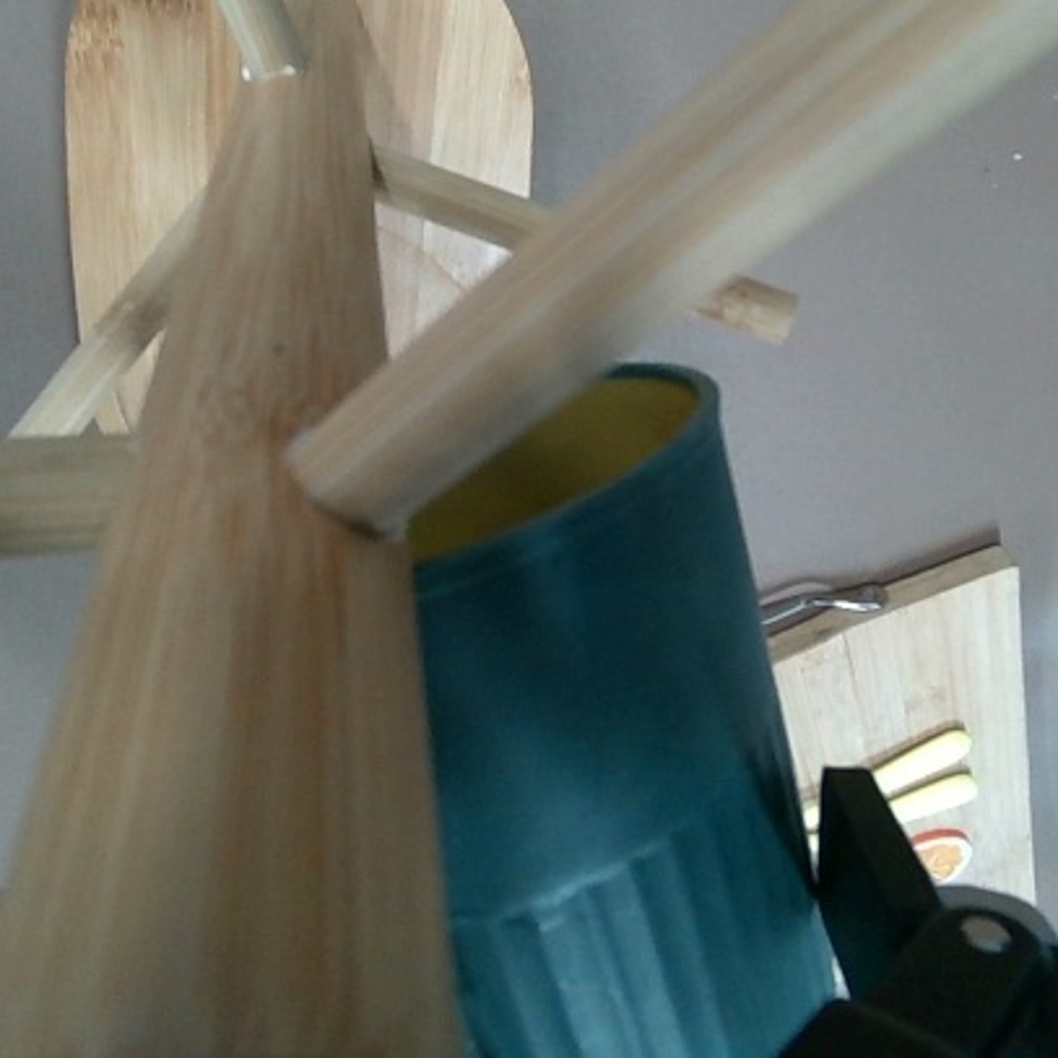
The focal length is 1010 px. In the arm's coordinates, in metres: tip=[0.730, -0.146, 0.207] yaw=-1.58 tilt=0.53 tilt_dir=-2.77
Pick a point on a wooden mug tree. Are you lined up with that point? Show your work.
Wooden mug tree: at (227, 887)
Where the gripper would land: (424, 307)
Offset right in the picture ~ -0.026 m
Offset up in the picture ~ 0.082 m (measured parallel to the ground, though from here the point appears below the landing spot)
Picture right, in the arm's axes = (cos(yaw), sin(yaw)) = (cos(-1.58), sin(-1.58)) = (-0.009, -1.000)
Picture up, in the arm's axes = (-sin(yaw), cos(yaw)) = (1.000, -0.009)
Move = offset right * picture right + offset up * picture up = -0.026 * (-0.009, -1.000) + 0.082 * (1.000, -0.009) = (0.082, 0.025) m
New position = tip + move = (0.730, -0.146) + (0.082, 0.025) = (0.812, -0.121) m
Distance to move = sqrt(0.082**2 + 0.025**2) = 0.086 m
Lined up (within 0.02 m)? 0.086 >= 0.02, so no
